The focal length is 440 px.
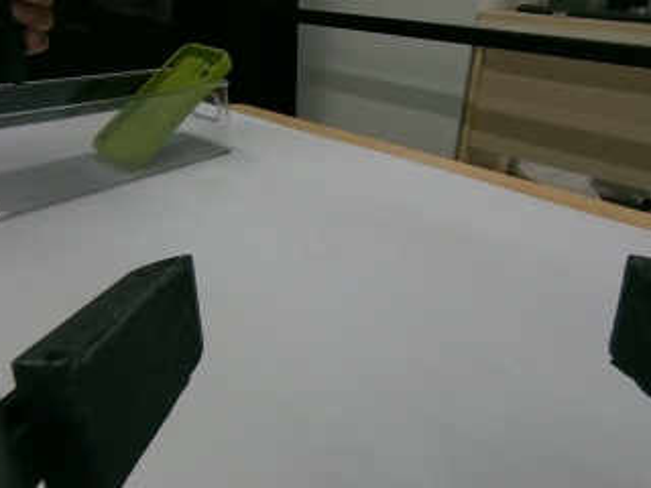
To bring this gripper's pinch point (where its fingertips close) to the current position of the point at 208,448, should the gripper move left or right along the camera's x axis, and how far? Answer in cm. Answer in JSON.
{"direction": "left", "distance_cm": 6.6}

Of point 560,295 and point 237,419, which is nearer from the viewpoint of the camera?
point 237,419

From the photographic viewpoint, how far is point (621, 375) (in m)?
0.213

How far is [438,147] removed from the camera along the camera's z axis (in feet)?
5.120

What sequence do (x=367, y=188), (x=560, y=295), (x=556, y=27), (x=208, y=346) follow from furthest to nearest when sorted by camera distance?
(x=556, y=27) → (x=367, y=188) → (x=560, y=295) → (x=208, y=346)

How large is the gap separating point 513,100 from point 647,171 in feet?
1.470

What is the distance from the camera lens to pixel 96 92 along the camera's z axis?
43.5 cm

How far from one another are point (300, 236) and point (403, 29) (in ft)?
3.445

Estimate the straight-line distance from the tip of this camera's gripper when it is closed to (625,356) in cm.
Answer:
5.2

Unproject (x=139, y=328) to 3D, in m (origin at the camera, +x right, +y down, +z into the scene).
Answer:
(-0.030, 0.014, 0.075)

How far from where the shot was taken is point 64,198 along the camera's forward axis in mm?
375

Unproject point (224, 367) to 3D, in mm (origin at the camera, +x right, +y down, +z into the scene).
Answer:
(-48, 60, 219)

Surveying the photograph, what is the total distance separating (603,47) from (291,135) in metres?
0.777

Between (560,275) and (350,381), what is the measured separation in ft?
0.576

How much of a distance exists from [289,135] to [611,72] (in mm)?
1084

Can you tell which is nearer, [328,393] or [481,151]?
[328,393]

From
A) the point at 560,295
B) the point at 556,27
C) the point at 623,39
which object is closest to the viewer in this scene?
the point at 560,295

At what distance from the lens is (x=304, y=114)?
191.3 centimetres

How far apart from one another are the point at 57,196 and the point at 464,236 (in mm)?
325

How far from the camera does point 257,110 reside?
69.8 cm

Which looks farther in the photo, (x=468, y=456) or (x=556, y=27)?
(x=556, y=27)

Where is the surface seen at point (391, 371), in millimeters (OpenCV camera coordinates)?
(33, 63, 217)

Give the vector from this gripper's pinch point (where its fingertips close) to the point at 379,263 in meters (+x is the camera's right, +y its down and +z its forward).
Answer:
(0.018, 0.007, 0.191)

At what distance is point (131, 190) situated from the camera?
39.7cm

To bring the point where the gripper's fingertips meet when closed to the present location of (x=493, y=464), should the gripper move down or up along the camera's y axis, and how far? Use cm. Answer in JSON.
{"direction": "down", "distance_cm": 8.3}

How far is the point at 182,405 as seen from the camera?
20.0cm

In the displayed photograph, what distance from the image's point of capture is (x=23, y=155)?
1.149 ft
